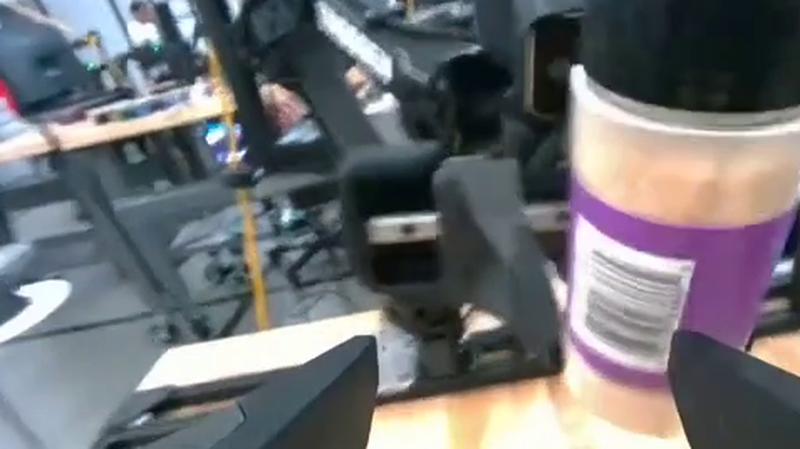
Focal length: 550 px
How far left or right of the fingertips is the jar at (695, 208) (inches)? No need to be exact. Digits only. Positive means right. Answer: +1
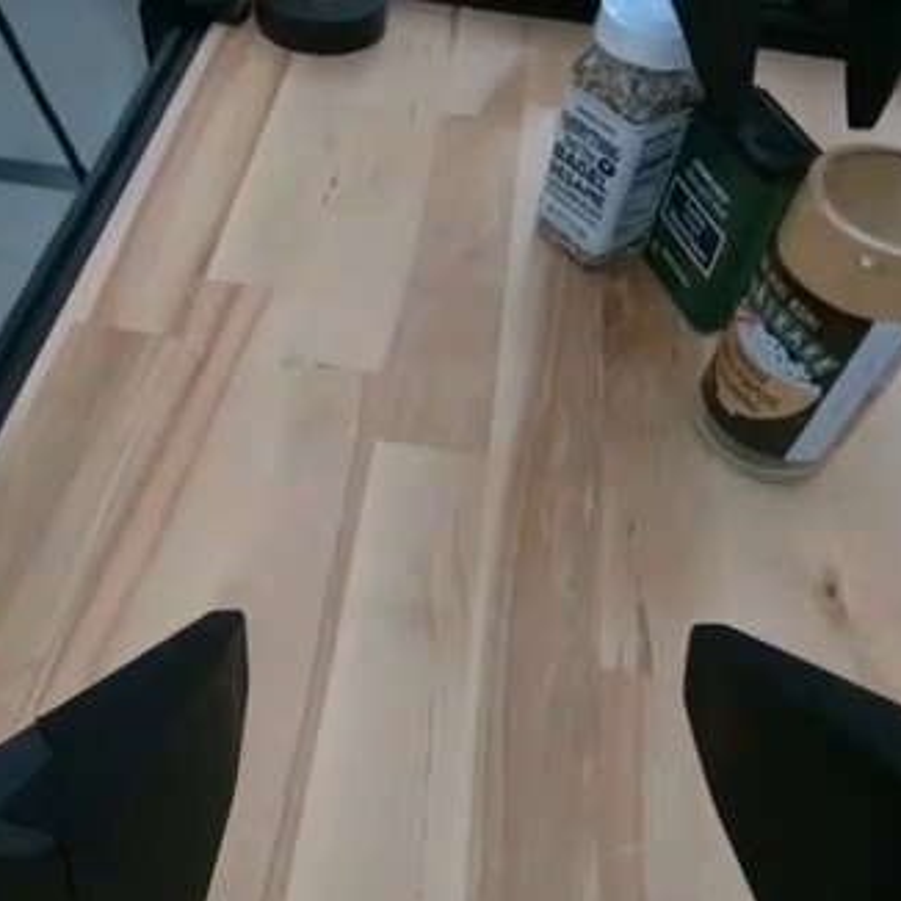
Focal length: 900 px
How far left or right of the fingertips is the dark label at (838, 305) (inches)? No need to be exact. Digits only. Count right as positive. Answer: +5
